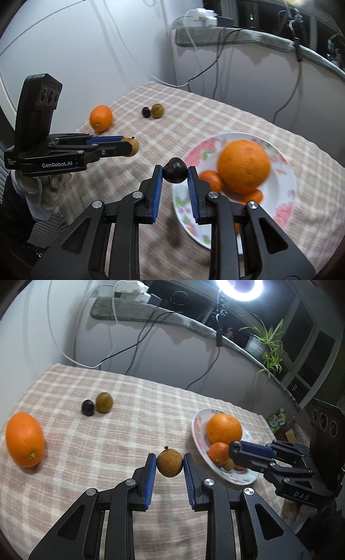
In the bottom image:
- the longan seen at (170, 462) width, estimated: 0.027 meters
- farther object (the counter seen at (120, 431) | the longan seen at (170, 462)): The counter
